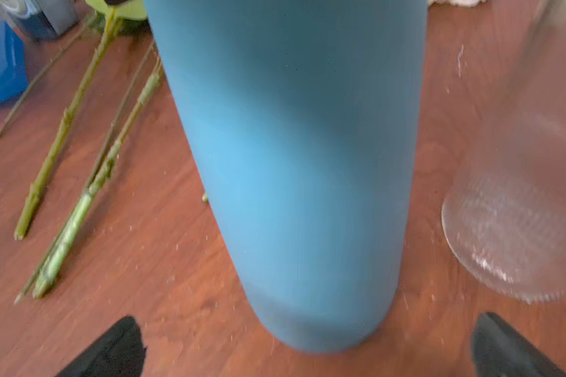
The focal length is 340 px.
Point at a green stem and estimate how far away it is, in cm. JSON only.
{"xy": [36, 191], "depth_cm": 29.6}
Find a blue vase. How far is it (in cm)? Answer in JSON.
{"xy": [291, 36], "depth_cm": 7.6}
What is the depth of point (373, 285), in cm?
15.7
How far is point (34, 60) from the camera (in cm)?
45.7
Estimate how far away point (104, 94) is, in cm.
38.8
